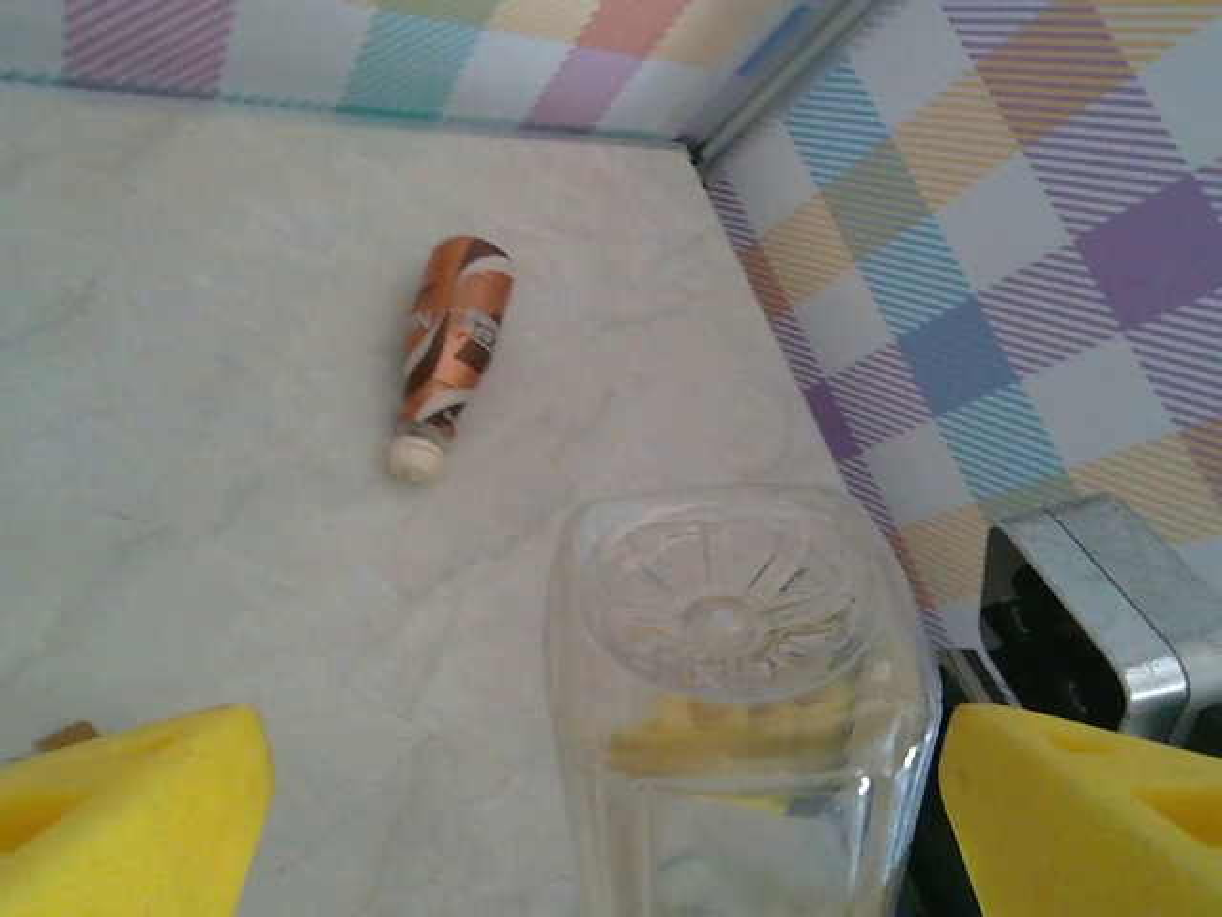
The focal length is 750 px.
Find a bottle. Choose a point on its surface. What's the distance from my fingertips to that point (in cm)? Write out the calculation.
Where the fingertips would meet: pixel (606, 744), depth ≈ 9.3 cm
Bottle: pixel (468, 277), depth ≈ 48.3 cm
Ahead = object depth − fingertip depth = 48.3 − 9.3 = 39.0 cm
Right of the fingertips ≈ -8.6 cm
Down from the fingertips ≈ -15.3 cm
Straight-line distance = √(ahead² + right² + down²) = √(39.0² + (-8.6)² + (-15.3)²) = 42.8 cm
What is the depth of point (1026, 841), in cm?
7.6
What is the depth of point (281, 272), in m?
0.48
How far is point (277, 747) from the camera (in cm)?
38.0
